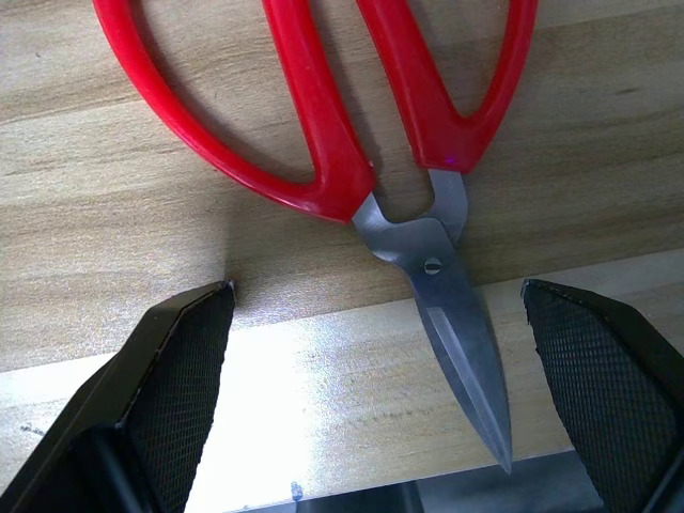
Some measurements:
Euclidean distance the point at (159,333) to the red scissors seen at (332,152):
5.2 centimeters
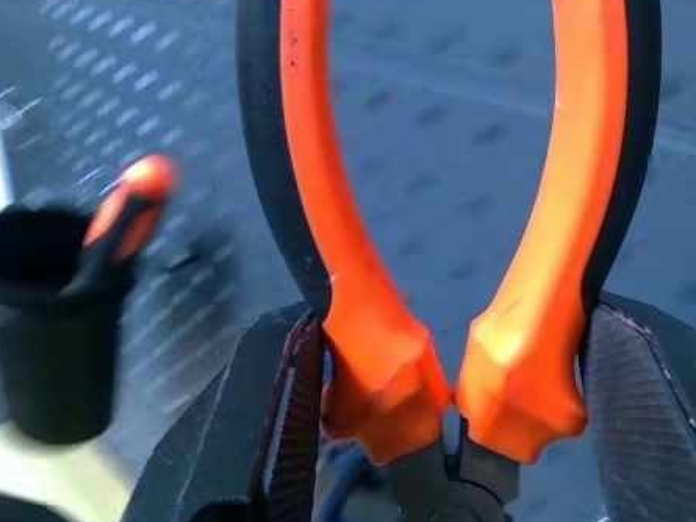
Euclidean distance the handles seen at (368,374) to the point at (326,10):
4.9 centimeters
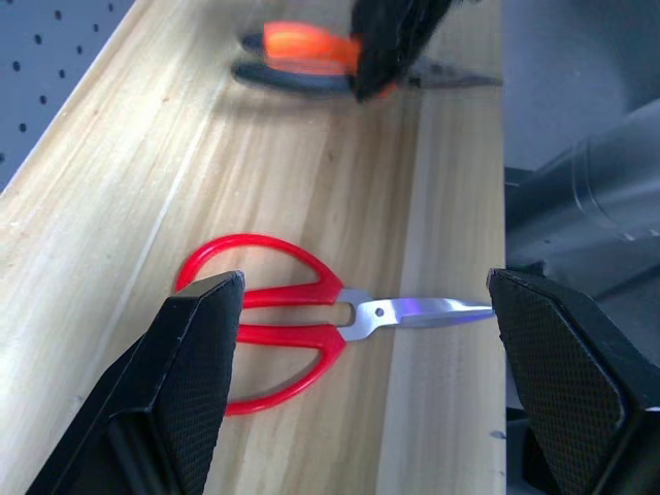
Euclidean distance the point at (453,367) to the scissors seen at (299,336):
7.5 centimeters
